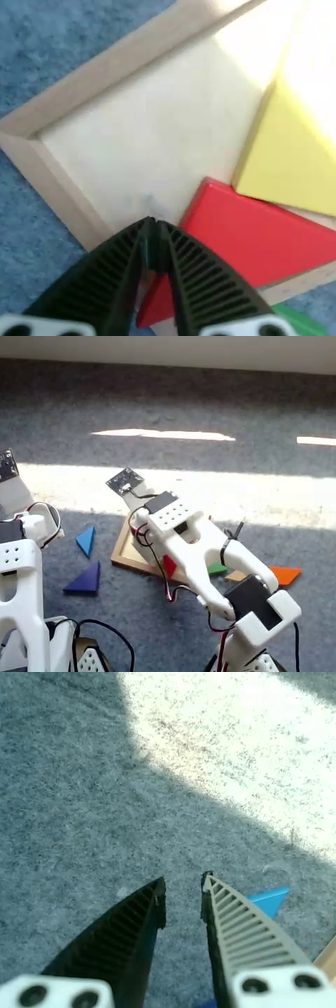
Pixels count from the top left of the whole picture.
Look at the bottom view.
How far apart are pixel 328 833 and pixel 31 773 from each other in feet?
0.555

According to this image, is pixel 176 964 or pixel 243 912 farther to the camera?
pixel 176 964

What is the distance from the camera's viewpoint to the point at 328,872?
0.590 feet

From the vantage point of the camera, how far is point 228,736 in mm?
178

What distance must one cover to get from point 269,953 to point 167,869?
10.0cm

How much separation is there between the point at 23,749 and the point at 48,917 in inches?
3.61

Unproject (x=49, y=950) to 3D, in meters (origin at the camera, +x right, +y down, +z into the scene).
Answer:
(-0.064, 0.060, 0.174)

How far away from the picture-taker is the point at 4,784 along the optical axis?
17.4 centimetres

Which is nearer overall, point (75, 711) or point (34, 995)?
point (34, 995)

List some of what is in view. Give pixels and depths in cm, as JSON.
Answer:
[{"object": "light blue triangle", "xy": [267, 899], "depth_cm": 16.9}]

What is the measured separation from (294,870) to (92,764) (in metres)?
0.128

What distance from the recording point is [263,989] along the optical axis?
0.069m

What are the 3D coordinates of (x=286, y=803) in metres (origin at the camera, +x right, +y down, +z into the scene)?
(0.068, -0.021, 0.179)

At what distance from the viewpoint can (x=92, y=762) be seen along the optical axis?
0.577ft

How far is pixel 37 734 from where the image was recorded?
0.574 feet

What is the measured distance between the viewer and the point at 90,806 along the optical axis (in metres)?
0.176

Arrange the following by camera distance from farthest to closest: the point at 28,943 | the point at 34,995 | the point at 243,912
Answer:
the point at 28,943 > the point at 243,912 > the point at 34,995

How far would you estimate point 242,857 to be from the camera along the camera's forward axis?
0.178 m
